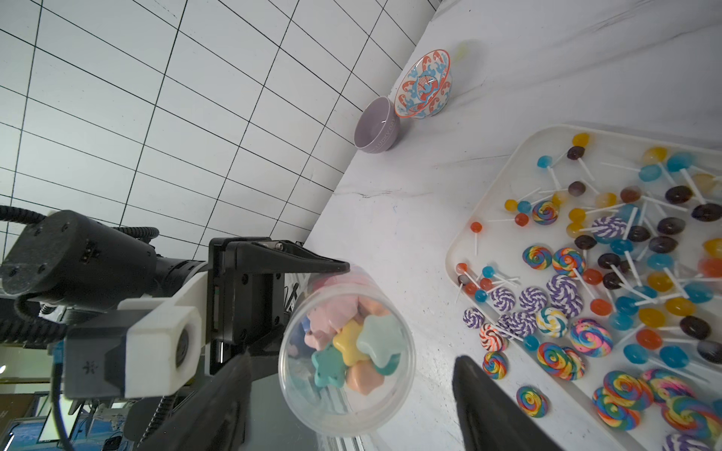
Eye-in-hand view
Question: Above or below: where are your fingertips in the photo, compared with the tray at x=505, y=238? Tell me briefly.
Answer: The fingertips appear below the tray at x=505, y=238 in the photo.

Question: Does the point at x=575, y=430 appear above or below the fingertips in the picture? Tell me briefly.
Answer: In the picture, the point at x=575, y=430 is below the fingertips.

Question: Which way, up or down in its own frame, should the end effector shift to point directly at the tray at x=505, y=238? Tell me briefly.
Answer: The gripper should go down.

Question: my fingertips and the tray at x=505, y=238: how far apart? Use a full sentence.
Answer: The straight-line distance between the gripper tips and the tray at x=505, y=238 is 30.1 cm.

